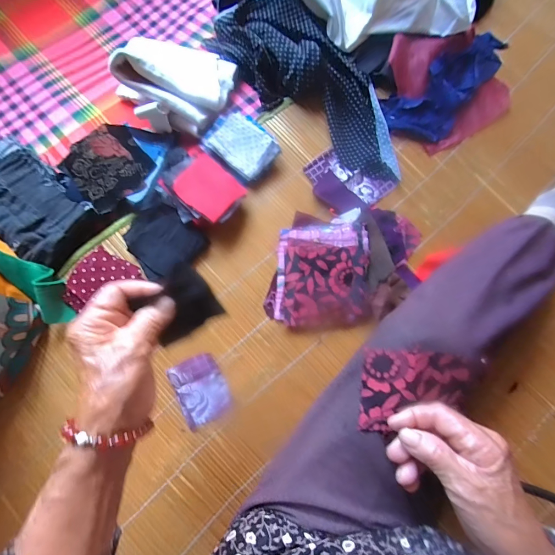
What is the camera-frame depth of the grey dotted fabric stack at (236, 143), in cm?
43.9
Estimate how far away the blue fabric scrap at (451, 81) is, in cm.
47.5
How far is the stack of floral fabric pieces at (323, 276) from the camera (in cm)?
40.6
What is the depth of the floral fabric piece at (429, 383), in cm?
28.6
